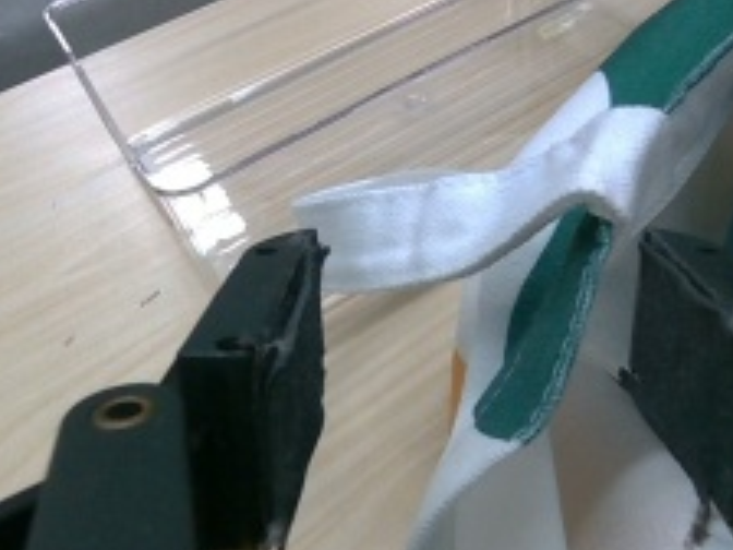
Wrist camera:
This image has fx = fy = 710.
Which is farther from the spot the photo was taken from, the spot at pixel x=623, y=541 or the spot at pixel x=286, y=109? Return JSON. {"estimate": "spot at pixel x=286, y=109"}
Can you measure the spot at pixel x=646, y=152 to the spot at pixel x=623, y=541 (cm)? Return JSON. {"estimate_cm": 12.5}
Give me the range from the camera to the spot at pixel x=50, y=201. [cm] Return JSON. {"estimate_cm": 34.1}
